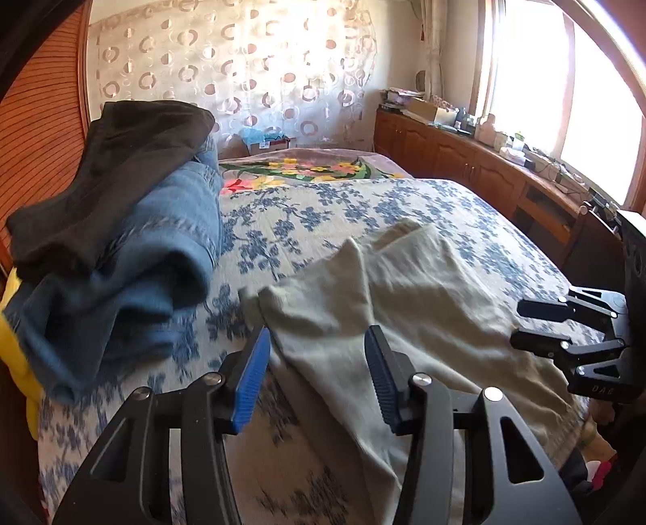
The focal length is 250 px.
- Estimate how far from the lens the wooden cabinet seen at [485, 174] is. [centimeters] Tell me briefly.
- From the viewpoint of this photo, the wooden cabinet seen at [485, 174] is 114.9 cm away.
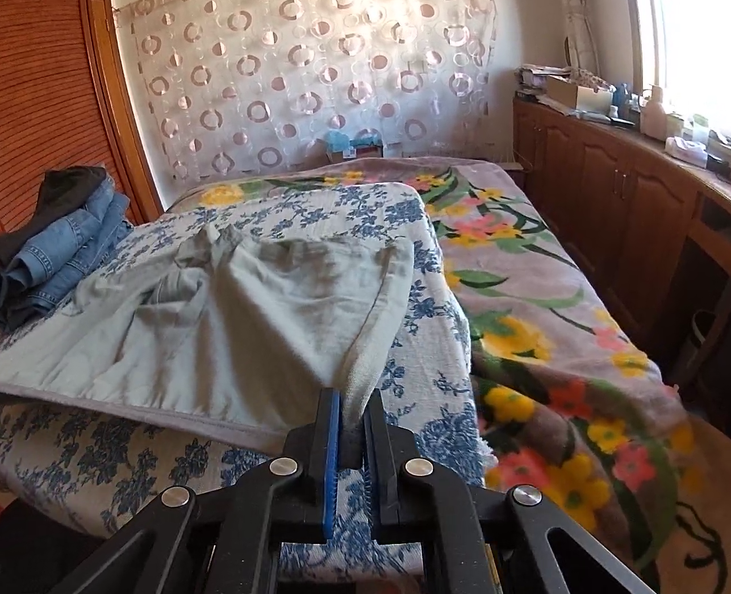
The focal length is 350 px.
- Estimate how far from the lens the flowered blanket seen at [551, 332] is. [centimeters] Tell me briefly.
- From the viewpoint of this photo, the flowered blanket seen at [551, 332] is 59.8 cm away.
